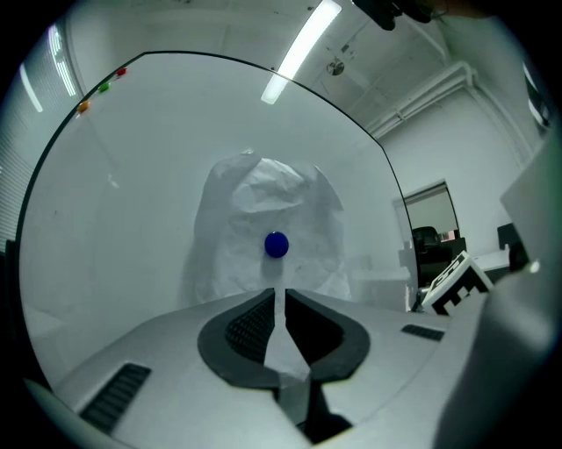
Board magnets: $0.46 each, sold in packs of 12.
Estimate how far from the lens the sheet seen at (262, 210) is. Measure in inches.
6 in.
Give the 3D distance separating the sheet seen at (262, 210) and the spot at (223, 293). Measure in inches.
4 in.
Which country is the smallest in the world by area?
Vatican City
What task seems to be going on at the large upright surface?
Wiping or handling something on a whiteboard
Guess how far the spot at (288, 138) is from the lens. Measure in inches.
9 in.
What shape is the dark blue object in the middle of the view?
Round
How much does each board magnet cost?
Each board magnet costs $0.46.
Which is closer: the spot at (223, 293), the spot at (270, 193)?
The spot at (223, 293).
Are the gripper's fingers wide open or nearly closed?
Nearly closed
